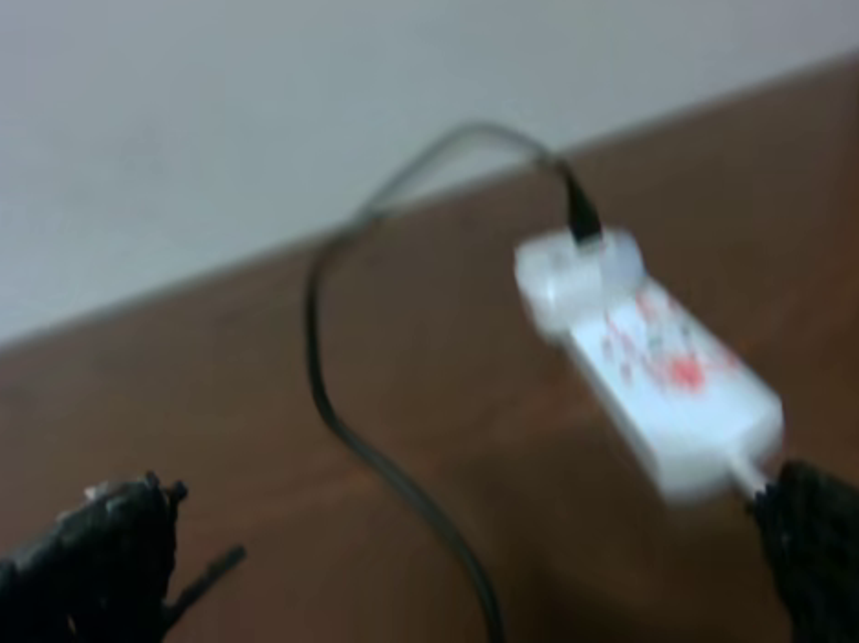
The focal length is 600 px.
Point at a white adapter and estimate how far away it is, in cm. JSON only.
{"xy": [693, 407], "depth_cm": 26.8}
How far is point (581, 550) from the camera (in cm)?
25.0
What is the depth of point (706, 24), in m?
0.58
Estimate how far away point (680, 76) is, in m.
0.60
